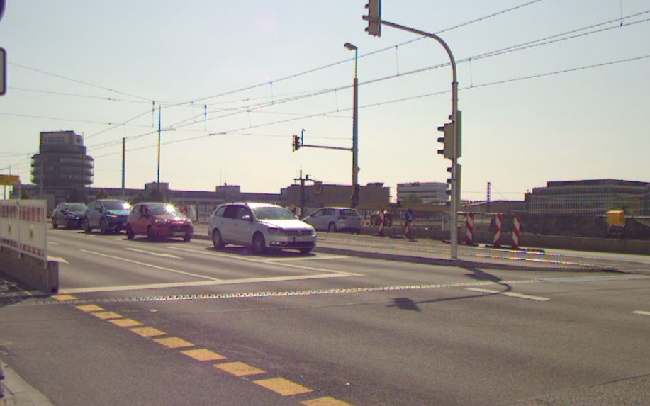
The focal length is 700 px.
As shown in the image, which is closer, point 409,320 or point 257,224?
point 409,320

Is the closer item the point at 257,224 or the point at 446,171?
the point at 446,171

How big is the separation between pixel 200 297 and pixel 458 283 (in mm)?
4642

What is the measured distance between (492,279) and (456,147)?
19.7ft

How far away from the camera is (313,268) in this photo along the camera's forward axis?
14.7 metres

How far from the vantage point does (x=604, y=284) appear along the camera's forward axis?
1245cm

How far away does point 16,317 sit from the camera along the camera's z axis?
849 cm

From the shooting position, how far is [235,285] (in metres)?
11.9

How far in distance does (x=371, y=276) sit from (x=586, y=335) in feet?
18.7

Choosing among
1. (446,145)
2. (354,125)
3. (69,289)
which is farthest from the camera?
(354,125)

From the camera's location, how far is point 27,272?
40.4ft

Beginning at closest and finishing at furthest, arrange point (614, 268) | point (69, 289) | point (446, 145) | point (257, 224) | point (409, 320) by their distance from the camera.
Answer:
1. point (409, 320)
2. point (69, 289)
3. point (614, 268)
4. point (446, 145)
5. point (257, 224)

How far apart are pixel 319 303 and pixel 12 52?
20.3 ft

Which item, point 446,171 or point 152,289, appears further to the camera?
point 446,171

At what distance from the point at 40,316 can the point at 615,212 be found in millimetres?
34751

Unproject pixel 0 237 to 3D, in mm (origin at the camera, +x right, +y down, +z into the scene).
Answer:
(-6986, 705, 14386)

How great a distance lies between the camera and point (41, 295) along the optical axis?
10.3 metres

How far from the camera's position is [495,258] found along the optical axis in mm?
16770

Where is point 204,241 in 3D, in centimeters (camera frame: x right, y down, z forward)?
(-400, 123, 2283)

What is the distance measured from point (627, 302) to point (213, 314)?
599cm

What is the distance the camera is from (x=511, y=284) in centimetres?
1225

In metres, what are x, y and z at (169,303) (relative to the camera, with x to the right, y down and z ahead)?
(-2.24, 1.39, 9.83)

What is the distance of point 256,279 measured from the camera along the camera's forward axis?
490 inches
